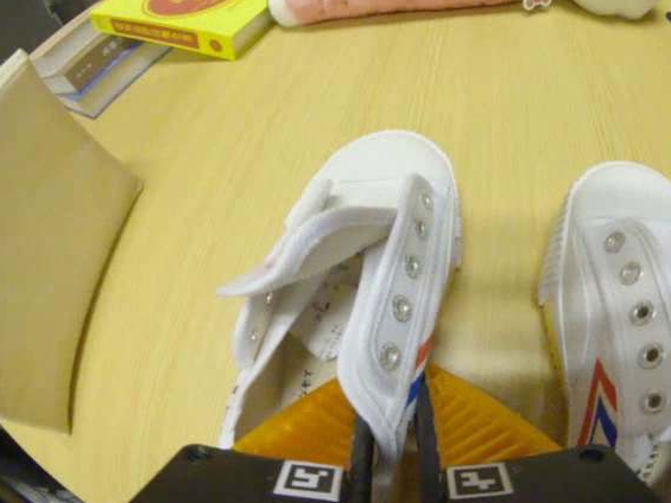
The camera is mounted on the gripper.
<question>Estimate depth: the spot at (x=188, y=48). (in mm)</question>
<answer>Somewhere near 363 mm.</answer>
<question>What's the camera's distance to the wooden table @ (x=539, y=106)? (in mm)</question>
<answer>Maybe 223 mm.</answer>
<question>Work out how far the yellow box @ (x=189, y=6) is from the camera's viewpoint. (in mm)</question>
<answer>Maybe 353 mm.</answer>
